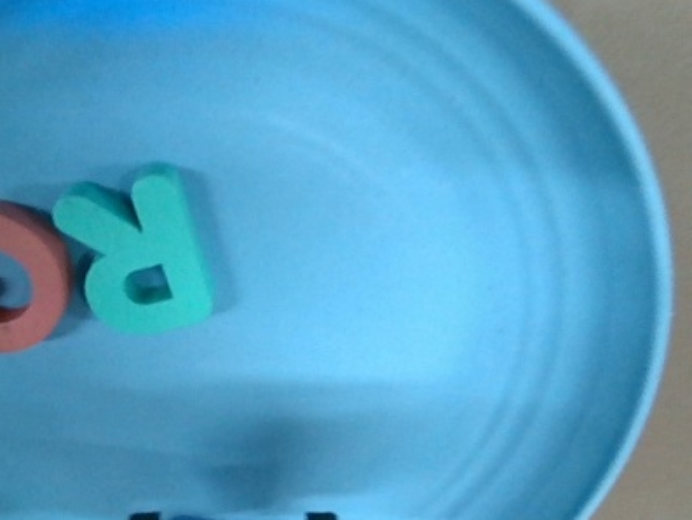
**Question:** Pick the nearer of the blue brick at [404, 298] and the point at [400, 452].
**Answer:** There isn't a blue brick in this view.

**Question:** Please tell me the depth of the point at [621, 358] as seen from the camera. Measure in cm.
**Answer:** 15.2 cm

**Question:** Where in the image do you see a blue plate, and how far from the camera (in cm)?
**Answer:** [483, 142], 14.0 cm

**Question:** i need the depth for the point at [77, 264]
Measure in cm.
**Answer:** 13.8 cm

